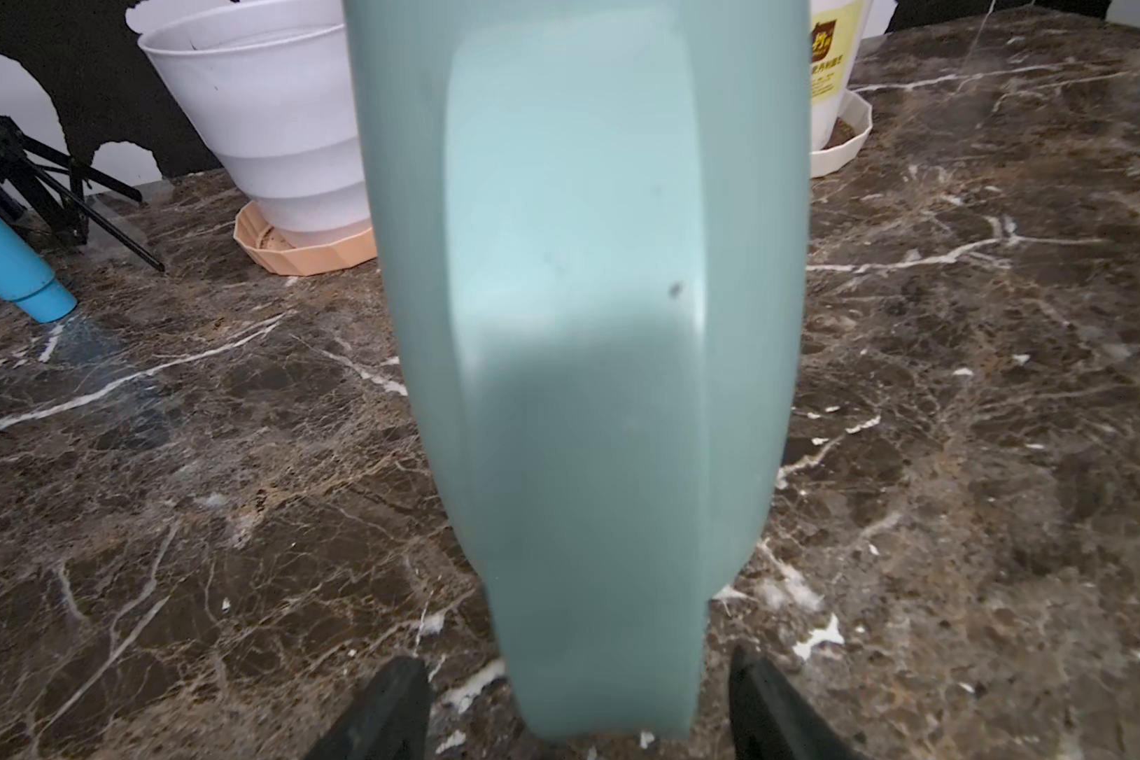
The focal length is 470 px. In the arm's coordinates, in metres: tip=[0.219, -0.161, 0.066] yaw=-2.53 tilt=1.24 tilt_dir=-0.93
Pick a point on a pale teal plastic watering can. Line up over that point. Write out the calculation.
Pale teal plastic watering can: pixel (586, 138)
Spot straight below the gripper: (590, 740)
Gap right in the picture ≈ 0.006 m
Gap up in the picture ≈ 0.026 m
Picture right, in the arm's axes = (cos(yaw), sin(yaw)) = (cos(-2.53), sin(-2.53)) = (-0.819, -0.574)
Picture up, in the arm's axes = (-sin(yaw), cos(yaw)) = (0.574, -0.819)
Move = gap right × picture right + gap up × picture up = 0.006 × (-0.819, -0.574) + 0.026 × (0.574, -0.819) = (0.010, -0.025) m
Target = tip + move = (0.219, -0.161) + (0.010, -0.025) = (0.229, -0.186) m
Length of the move = √(0.010² + (-0.025)²) = 0.027 m
Lined up already (within 0.02 m)? 0.027 ≥ 0.02, so no
